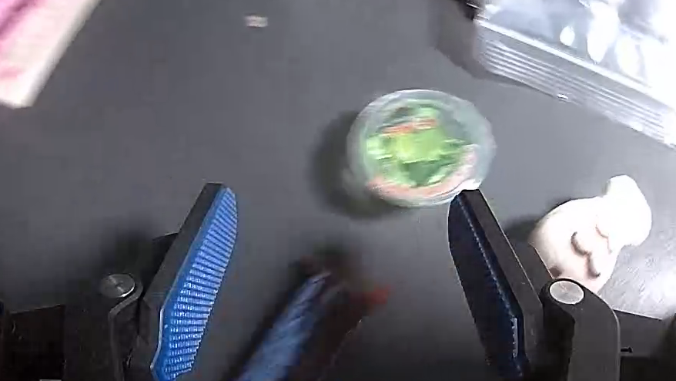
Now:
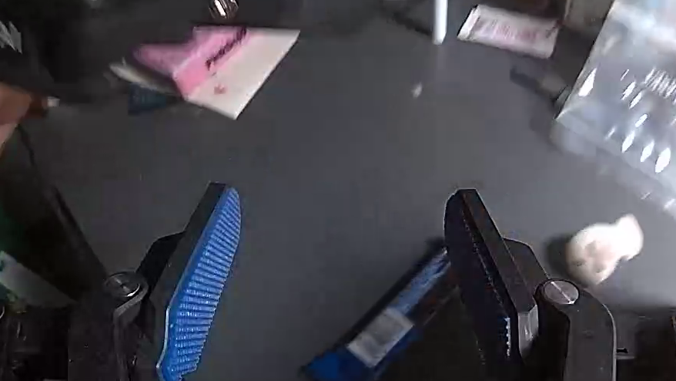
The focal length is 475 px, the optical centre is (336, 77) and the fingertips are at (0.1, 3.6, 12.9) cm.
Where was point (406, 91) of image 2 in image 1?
[242, 24]
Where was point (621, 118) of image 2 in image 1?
[576, 14]
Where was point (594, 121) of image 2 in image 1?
[534, 24]
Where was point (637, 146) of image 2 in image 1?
[610, 53]
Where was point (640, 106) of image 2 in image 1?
out of view
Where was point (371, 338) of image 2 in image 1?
out of view
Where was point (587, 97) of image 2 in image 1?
out of view
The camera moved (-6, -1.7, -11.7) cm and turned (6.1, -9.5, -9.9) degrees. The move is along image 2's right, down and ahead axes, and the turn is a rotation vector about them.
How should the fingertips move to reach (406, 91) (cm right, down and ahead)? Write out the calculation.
Same point in image 1: (242, 24)
Lens distortion: small
Without the rotation = (242, 24) rotated by (-6.1, 9.5, 9.9) degrees = (328, 67)
Parallax in x = 328 - 406 = -78 px
Pixels from centre = 328 - 336 = -8 px
Depth = (focal length * move right - pixels from centre * move ahead) / parallax = (475 * (-6) - (-8) * (-11.7)) / (-78) = (-2850 - 93.6) / (-78) = -2943.6 / (-78) = 37.7 cm
Right of the camera = (x - centre x) * depth / focal length = (406 - 336) * 37.7 / 475 = 5.6 cm
Down from the camera = (y - centre y) * depth / focal length = (91 - 77) * 37.7 / 475 = 1.1 cm
From the fingertips = (right, down, depth) - fingertips = (5.6, 1.1, 37.7) - (0.1, 3.6, 12.9) = (5.5, -2.5, 24.8) cm
Would closing now pinch that exact spot? no
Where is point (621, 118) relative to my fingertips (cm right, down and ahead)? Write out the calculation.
Same point in image 1: (576, 14)
Lens distortion: too large to triangulate
Depth: about 28.6 cm
Right of the camera: about 19.8 cm
Down from the camera: about 2.9 cm
From the fingertips = (right, down, depth) - fingertips = (19.8, 2.9, 28.6) - (0.1, 3.6, 12.9) = (19.7, -0.7, 15.7) cm
Would closing now pinch that exact spot? no
